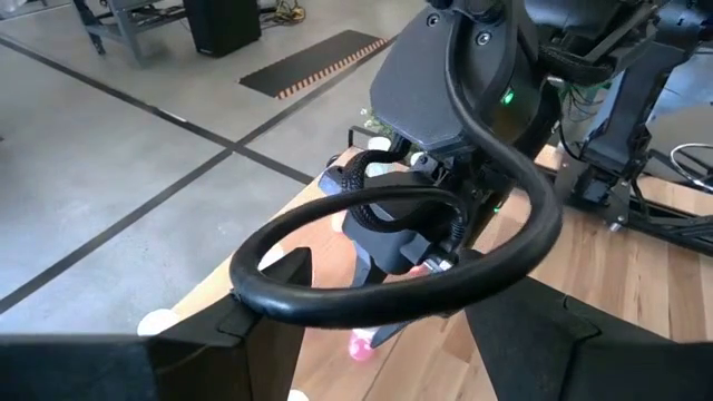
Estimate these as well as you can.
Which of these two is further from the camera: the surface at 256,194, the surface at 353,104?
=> The surface at 353,104 is the farther one.
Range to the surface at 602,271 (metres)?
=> Around 0.56 m.
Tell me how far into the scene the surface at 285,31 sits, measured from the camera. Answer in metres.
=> Around 3.51 m.
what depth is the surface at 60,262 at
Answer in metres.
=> Its depth is about 1.54 m.
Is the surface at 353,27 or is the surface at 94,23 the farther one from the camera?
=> Looks like the surface at 353,27.
